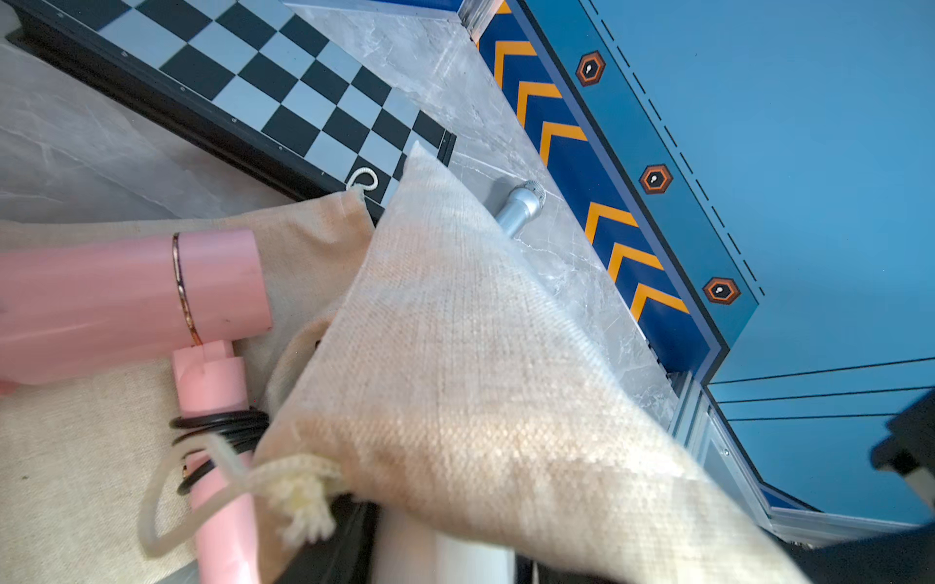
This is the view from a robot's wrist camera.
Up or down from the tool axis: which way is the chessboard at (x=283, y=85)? up
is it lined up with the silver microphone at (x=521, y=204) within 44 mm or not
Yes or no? no
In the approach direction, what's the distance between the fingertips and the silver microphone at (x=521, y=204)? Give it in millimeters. 359 mm
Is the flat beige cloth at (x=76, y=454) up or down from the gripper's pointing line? down
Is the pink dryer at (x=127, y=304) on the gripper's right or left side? left
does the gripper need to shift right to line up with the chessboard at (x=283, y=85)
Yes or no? no
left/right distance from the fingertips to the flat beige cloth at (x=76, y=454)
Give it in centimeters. left by 21.1 cm
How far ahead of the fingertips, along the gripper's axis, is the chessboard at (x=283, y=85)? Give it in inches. 10.7 in
